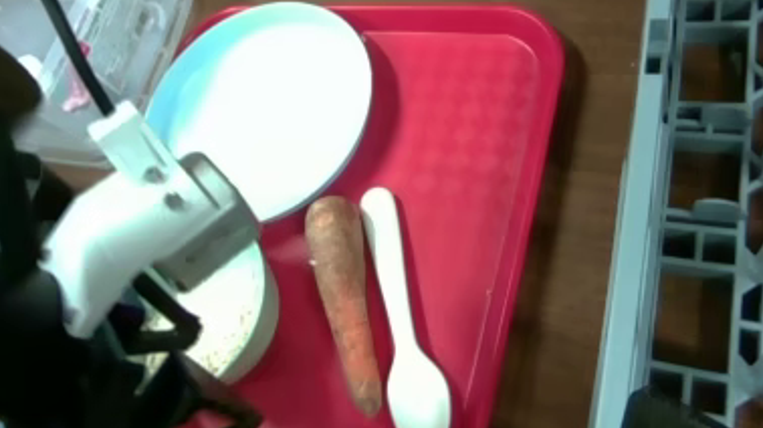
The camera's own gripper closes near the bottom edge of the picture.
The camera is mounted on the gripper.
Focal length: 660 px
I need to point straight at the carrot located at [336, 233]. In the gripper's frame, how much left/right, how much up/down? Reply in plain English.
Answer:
In the gripper's own frame, pointing the fingers straight at the carrot located at [336, 233] calls for a shift of 0.6in to the right and 4.6in down.
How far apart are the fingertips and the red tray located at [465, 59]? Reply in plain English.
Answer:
About 14.8in straight-line.
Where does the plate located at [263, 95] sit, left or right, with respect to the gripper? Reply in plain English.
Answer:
Left, no doubt.
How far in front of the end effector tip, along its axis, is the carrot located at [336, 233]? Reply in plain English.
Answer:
The carrot: 10.4in.
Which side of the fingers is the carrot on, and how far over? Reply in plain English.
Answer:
Roughly 0.6in to the right.
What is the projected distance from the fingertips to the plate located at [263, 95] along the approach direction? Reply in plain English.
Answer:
Approximately 15.8in.
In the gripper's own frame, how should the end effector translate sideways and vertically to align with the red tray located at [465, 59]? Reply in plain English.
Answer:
Move the gripper 4.0in to the right and 1.5in down.
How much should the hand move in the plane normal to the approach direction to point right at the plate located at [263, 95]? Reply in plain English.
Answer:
To line the gripper up with the plate located at [263, 95] in its own frame, it should move 1.4in to the left and 3.0in down.
